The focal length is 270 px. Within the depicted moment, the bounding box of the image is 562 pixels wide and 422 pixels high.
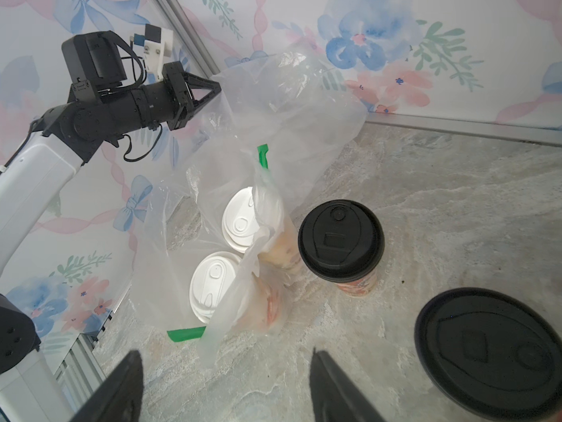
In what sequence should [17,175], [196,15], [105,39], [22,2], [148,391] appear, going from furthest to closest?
[196,15] → [148,391] → [22,2] → [105,39] → [17,175]

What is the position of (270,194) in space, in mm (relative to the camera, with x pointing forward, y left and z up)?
(342, 17, 20)

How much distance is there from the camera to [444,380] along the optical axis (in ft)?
0.781

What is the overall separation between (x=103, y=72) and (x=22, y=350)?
33.7 cm

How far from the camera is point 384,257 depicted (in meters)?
0.462

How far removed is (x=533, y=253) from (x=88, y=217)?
2.530 feet

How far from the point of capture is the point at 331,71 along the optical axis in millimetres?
555

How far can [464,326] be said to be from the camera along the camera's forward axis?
0.245 meters

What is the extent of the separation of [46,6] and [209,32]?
0.322 m

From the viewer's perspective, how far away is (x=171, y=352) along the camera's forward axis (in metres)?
0.510

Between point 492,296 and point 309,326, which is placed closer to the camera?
point 492,296

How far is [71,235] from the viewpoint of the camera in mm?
527

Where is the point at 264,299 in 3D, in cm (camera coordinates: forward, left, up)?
(37.2, 2.6, -11.4)

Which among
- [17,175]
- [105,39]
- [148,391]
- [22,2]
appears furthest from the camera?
[148,391]

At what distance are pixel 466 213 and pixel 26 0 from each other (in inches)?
30.03

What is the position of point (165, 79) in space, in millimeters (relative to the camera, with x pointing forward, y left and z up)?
(395, 183, 192)

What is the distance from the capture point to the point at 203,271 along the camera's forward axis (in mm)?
346

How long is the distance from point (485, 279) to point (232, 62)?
24.95 inches

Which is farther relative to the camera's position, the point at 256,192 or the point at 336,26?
the point at 336,26

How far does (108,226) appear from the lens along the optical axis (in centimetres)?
59.4

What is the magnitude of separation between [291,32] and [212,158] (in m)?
0.329

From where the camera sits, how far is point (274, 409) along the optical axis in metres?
0.418
